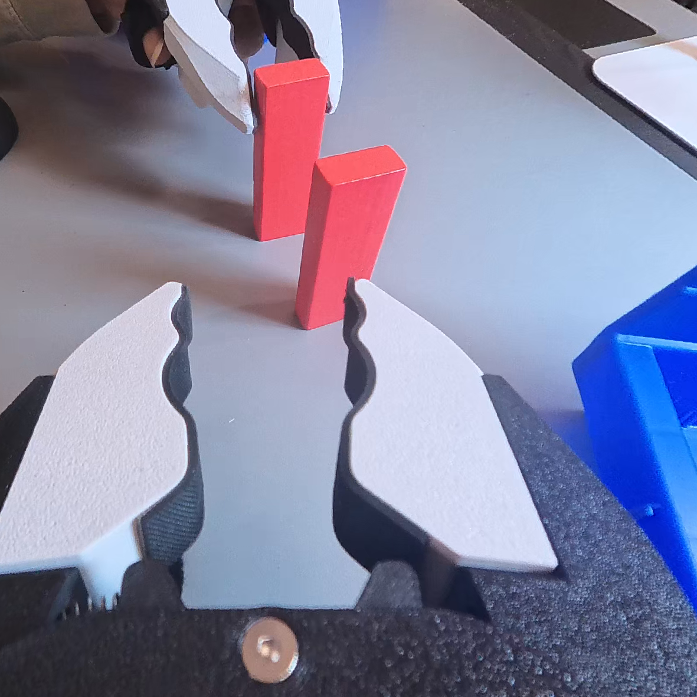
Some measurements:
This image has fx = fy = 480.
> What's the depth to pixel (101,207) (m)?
Approximately 0.249 m.
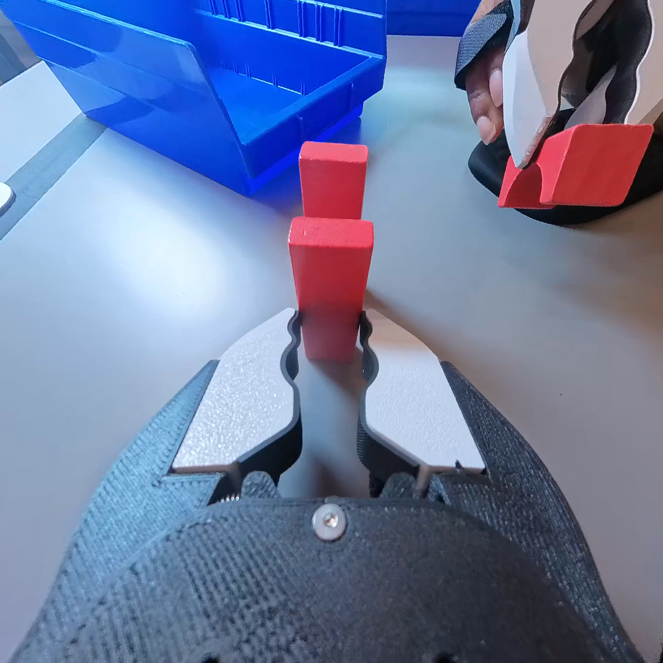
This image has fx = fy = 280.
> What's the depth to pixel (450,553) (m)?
Approximately 0.046 m.
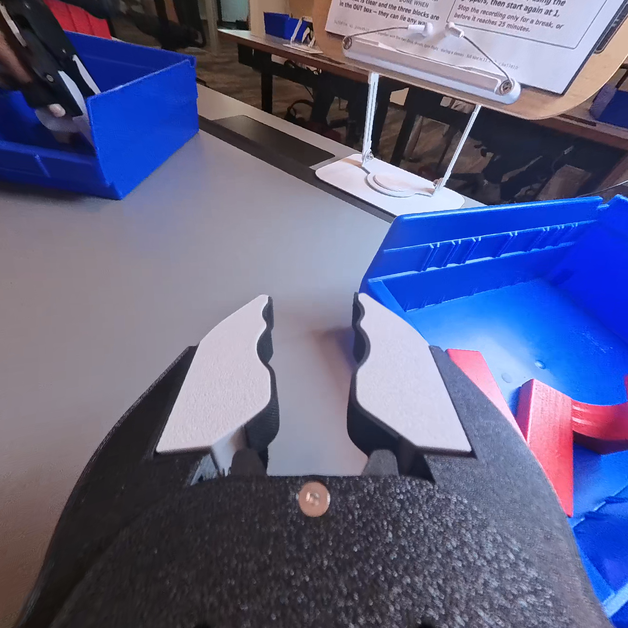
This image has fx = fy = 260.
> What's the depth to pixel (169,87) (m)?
Approximately 0.364 m.
